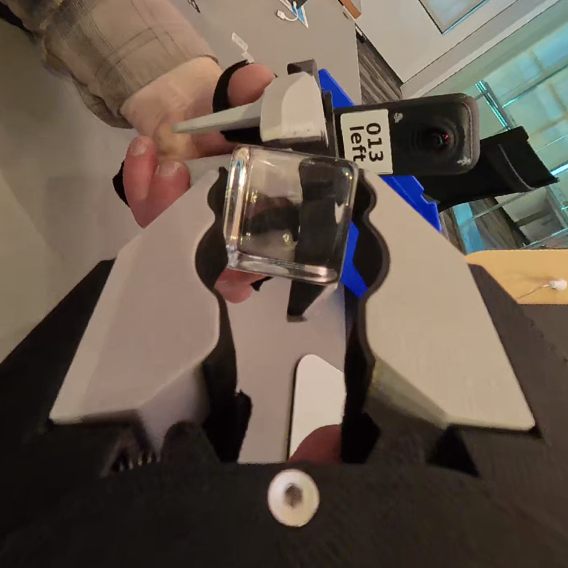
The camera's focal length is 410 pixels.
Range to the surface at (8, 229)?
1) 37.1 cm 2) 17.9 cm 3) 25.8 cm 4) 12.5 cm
3)
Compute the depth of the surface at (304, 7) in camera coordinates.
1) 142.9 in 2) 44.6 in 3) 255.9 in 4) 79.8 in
2)
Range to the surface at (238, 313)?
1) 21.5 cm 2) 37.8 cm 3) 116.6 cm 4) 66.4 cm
2)
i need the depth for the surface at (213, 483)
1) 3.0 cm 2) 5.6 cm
2)
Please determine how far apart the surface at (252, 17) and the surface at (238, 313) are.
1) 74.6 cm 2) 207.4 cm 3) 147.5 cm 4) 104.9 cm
1)
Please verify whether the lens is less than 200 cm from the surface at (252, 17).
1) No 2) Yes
2)
